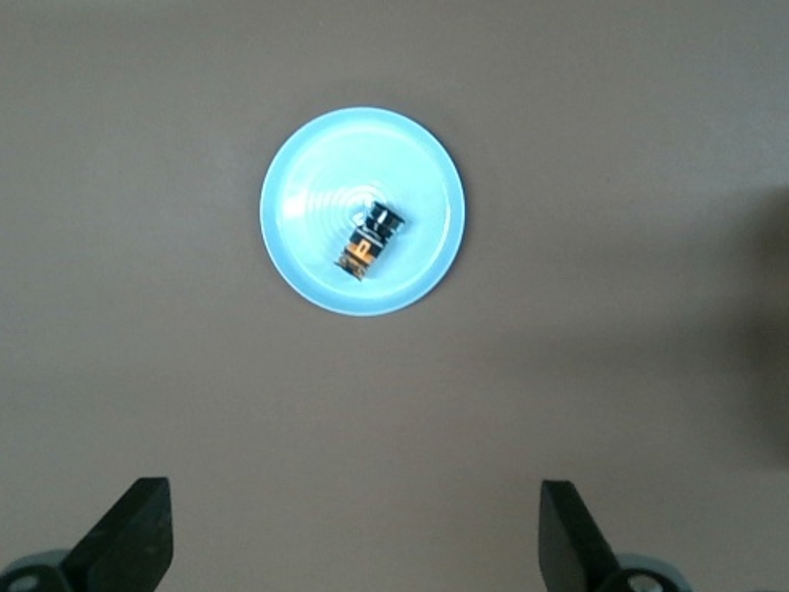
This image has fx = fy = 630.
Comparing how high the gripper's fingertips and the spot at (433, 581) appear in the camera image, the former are higher.
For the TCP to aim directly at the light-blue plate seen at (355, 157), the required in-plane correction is 0.026 m left and 0.136 m up.
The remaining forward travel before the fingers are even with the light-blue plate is 0.418 m.
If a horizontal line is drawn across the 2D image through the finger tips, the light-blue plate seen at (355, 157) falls above it.
